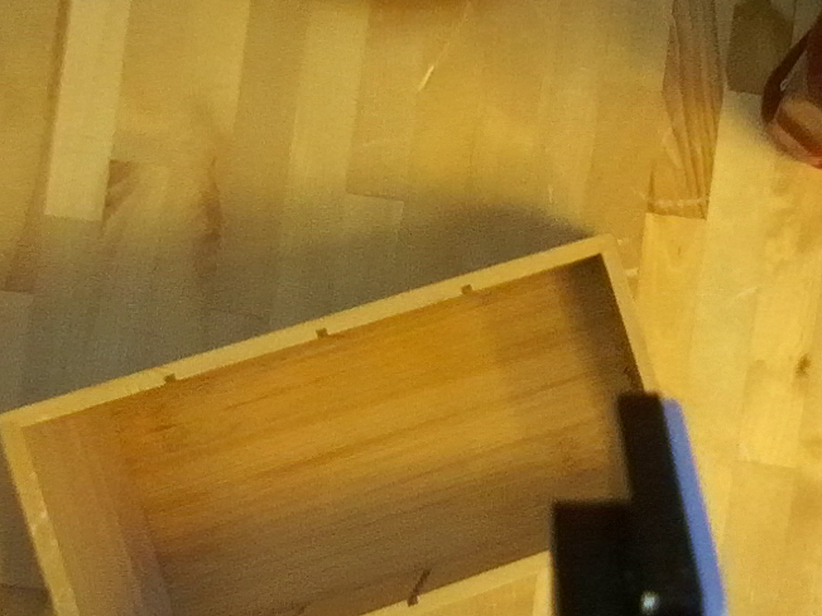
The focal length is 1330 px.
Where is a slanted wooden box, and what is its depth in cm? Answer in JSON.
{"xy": [283, 489], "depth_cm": 61.4}
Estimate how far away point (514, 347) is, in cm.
60.9
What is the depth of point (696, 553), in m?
0.12
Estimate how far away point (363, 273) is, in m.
0.62
